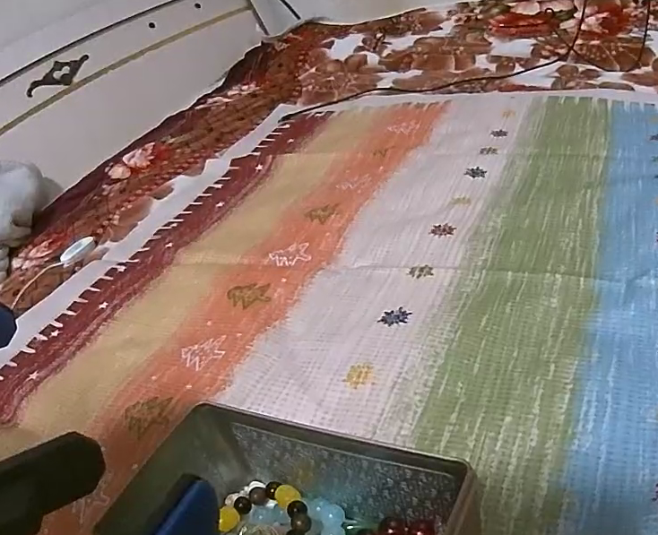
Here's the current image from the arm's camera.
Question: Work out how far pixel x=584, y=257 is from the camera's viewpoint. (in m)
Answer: 0.384m

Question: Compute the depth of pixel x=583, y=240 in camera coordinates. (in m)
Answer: 0.404m

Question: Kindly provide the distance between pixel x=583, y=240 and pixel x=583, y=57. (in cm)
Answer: 55.3cm

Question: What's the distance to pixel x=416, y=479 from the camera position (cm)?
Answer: 20.8cm

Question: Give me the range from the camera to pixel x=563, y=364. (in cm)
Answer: 30.4cm

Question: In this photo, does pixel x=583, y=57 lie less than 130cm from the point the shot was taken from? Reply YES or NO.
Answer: YES

